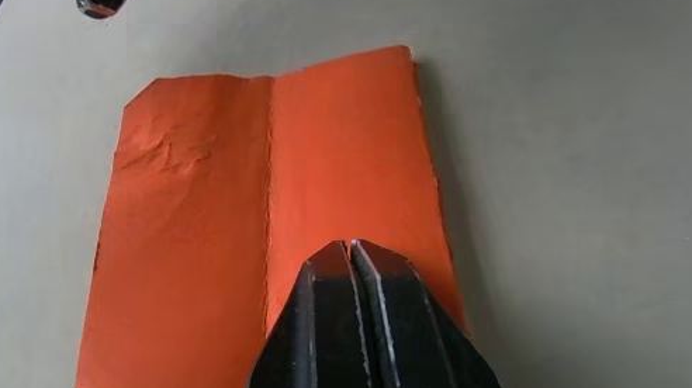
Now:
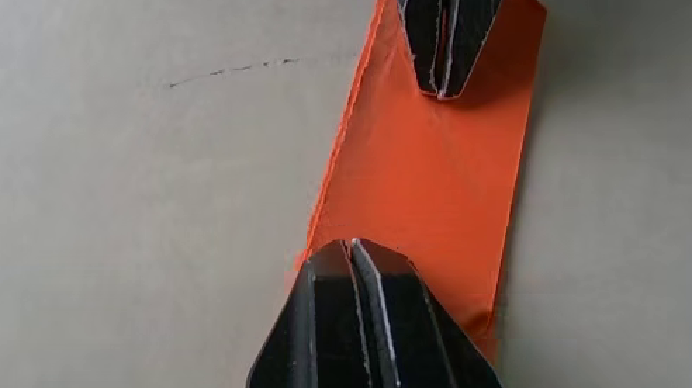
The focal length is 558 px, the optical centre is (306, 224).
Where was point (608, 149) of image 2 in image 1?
[554, 230]
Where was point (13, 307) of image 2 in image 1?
out of view
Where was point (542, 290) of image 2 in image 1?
out of view
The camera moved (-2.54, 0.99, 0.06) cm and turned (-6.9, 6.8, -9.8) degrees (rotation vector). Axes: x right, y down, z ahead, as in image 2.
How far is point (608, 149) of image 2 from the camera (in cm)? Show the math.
Match in image 1: (554, 230)
Lens distortion: small
With the camera's turn undone = (554, 230) rotated by (6.9, -6.8, 9.8) degrees = (480, 199)
Disparity in x = 480 - 608 = -128 px
Pixels from centre = 480 - 306 = 174 px
Depth = (focal length · move right - pixels from centre · move ahead) / disparity = (558 · (-2.54) - 174 · 0.06) / (-128) = (-1417.32 - 10.44) / (-128) = -1427.76 / (-128) = 11.2 cm
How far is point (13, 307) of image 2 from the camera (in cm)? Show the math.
Match in image 1: out of view, so can't triangulate
Depth ≈ 10.7 cm
